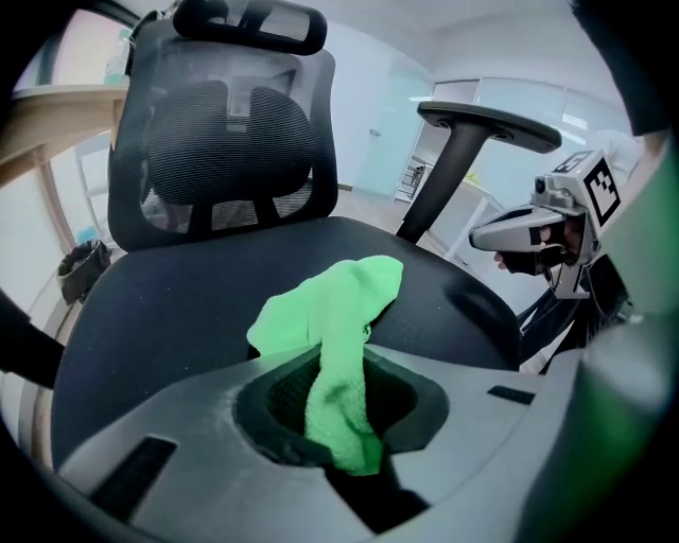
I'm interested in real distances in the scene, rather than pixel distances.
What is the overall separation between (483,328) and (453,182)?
23.3 cm

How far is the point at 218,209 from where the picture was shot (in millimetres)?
266

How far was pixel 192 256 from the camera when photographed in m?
0.17

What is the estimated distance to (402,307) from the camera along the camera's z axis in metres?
0.15

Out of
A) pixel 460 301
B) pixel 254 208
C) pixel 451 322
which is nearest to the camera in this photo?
pixel 451 322

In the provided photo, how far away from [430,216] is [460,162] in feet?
0.36

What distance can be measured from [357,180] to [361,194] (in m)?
0.26

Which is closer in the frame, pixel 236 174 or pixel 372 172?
pixel 236 174

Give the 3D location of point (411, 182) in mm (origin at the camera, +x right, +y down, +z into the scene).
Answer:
(1462, -1809, 2934)

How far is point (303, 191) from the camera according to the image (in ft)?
1.15

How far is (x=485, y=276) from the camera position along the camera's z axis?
57.84 inches

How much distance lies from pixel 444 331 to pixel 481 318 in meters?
0.07

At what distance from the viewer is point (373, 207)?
225.3 cm

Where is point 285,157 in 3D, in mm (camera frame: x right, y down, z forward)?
(-113, -233, 282)

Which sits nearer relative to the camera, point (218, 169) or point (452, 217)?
point (218, 169)

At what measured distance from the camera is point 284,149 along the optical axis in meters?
0.27

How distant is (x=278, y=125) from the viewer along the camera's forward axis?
24.4 centimetres
